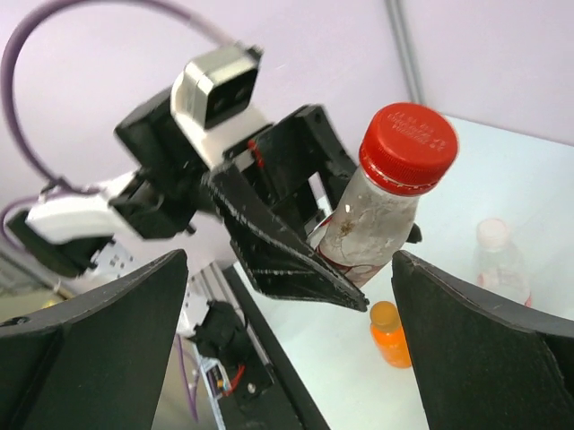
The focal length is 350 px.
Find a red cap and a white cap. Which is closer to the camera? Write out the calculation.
Red cap: at (409, 147), depth: about 14.4 cm
White cap: at (493, 232), depth: about 38.1 cm
Comparison: 14.4 < 38.1
Closer: red cap
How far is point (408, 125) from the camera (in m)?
0.150
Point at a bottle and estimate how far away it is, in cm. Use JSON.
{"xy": [387, 331], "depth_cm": 48.4}
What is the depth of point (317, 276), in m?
0.215
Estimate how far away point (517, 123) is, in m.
0.790
